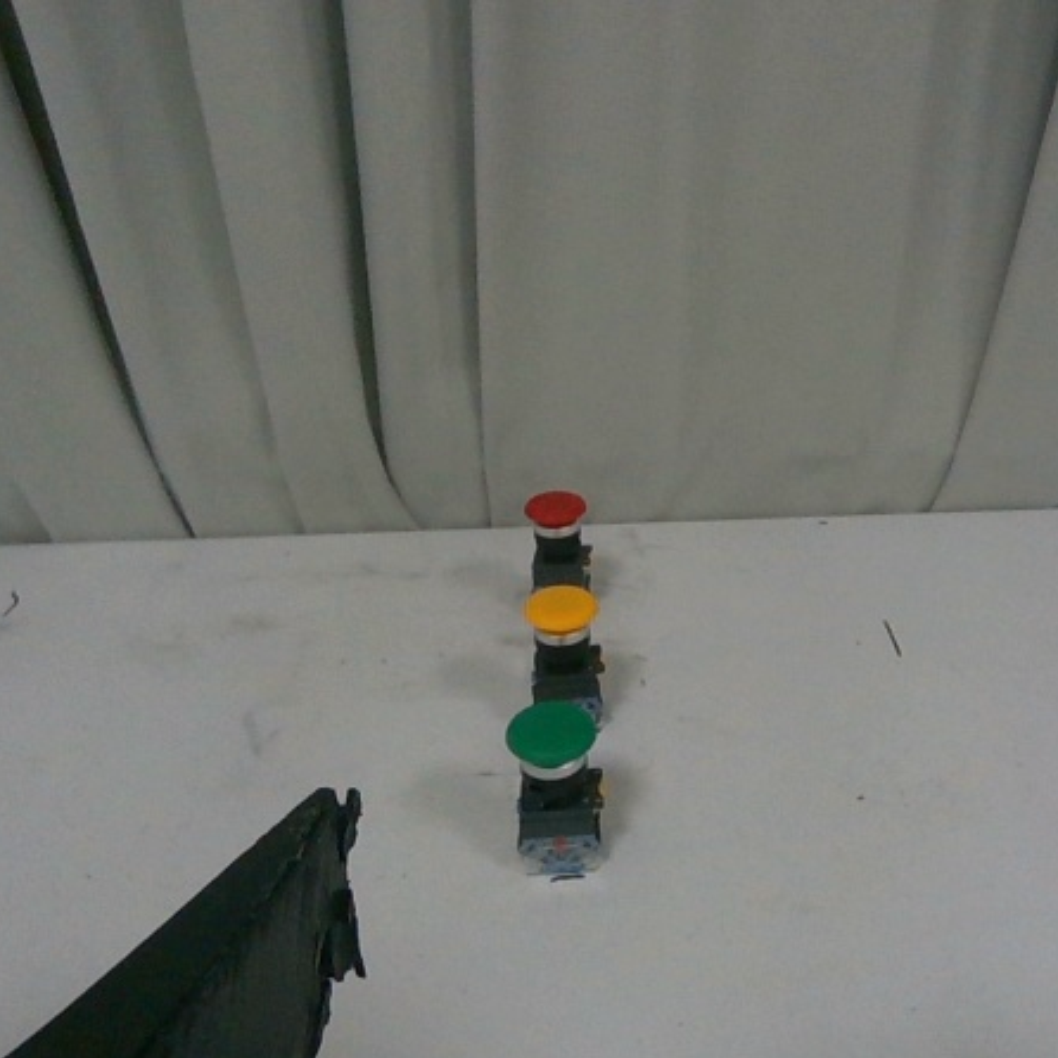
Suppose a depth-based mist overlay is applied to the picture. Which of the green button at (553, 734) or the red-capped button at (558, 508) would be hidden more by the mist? the red-capped button
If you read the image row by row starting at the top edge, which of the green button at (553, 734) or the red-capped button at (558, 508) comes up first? the red-capped button
